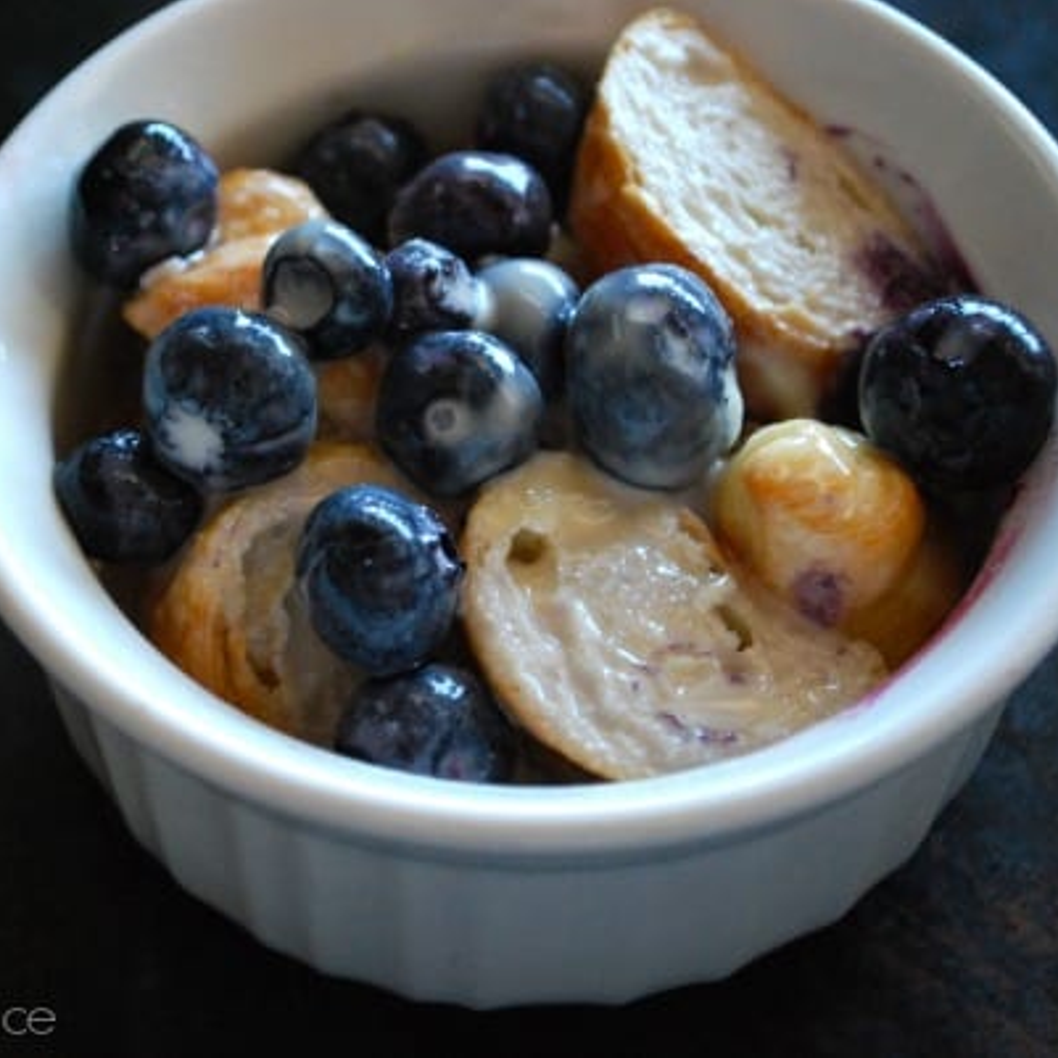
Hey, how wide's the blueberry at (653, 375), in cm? 1.2
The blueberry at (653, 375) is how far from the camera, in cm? 22.4
